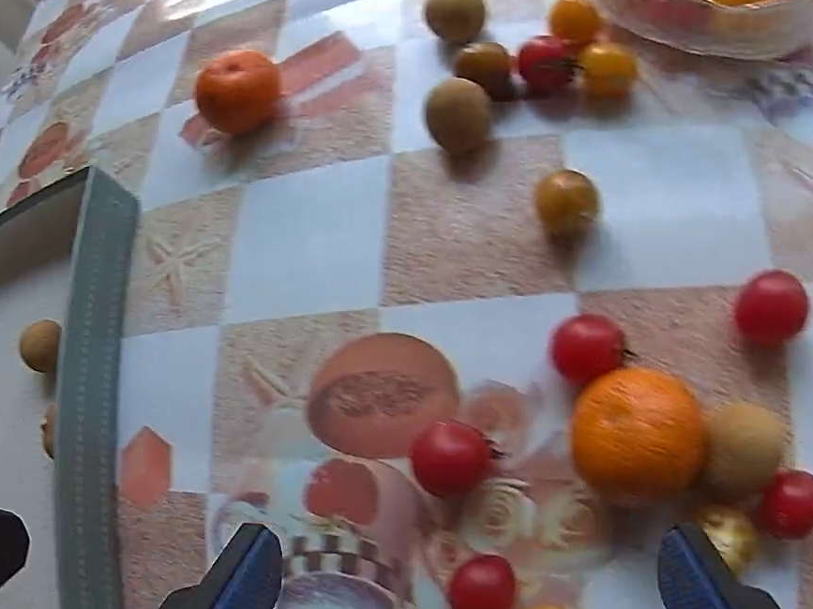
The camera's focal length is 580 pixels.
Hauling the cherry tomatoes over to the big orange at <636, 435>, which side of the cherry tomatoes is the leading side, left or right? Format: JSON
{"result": "right"}
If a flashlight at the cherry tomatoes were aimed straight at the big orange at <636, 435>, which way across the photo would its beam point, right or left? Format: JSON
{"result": "right"}
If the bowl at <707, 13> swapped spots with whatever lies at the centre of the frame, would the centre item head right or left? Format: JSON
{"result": "right"}
